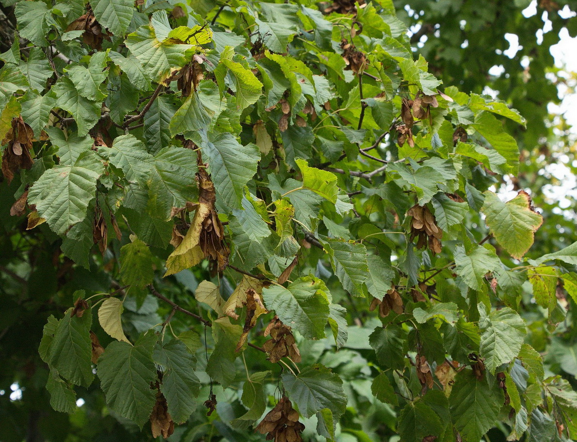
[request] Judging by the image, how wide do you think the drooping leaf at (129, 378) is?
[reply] About 2.9 in across.
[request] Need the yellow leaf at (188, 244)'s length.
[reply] Estimated 3.7 in.
